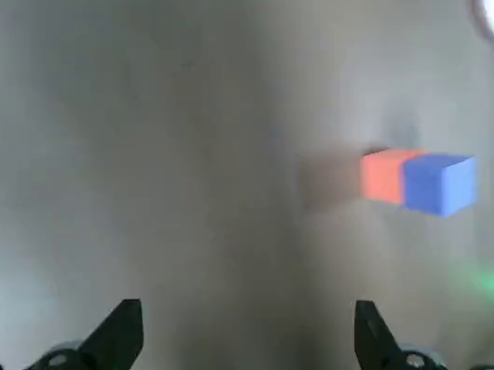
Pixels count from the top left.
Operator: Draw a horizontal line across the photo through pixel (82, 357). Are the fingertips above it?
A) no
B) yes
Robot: B
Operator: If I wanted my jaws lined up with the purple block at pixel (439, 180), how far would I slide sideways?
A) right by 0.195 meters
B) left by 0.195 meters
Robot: A
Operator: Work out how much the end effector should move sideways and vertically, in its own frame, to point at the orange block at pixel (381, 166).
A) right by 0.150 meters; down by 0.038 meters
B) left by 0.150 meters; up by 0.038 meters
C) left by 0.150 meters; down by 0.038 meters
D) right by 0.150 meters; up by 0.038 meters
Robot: D
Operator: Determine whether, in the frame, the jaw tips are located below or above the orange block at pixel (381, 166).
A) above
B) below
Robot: B
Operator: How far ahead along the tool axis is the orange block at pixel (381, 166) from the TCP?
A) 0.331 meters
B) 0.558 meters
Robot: A
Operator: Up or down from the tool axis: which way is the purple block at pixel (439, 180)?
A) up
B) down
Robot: A
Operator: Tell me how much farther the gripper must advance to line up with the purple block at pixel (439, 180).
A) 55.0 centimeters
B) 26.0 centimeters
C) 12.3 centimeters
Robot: B
